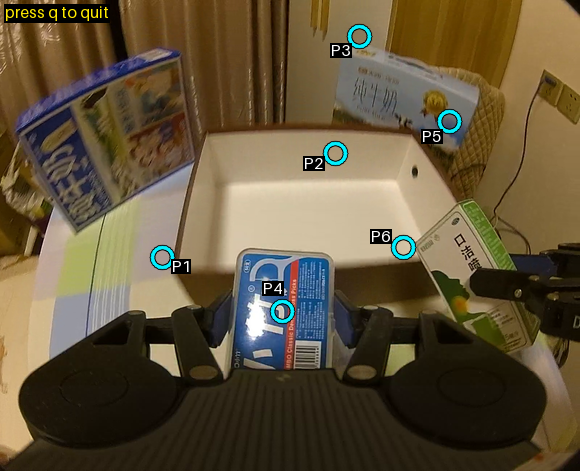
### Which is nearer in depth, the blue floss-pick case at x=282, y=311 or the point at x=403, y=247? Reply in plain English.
Pretty sure it's the blue floss-pick case at x=282, y=311.

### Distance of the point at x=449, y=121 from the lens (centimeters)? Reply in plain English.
38.5 centimetres.

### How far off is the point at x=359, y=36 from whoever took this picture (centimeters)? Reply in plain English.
The camera is 55.4 centimetres from the point at x=359, y=36.

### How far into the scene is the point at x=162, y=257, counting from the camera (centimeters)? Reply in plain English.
That's 36.8 centimetres.

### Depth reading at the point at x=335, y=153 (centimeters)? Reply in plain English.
Roughly 42.9 centimetres.

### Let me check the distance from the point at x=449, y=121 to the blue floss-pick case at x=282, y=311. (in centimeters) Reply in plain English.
45.2 centimetres or so.

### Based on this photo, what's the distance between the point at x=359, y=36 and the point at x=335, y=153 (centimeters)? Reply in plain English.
Roughly 41.8 centimetres in a straight line.

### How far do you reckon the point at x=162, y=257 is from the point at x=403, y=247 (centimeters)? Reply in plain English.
That's roughly 36.5 centimetres.

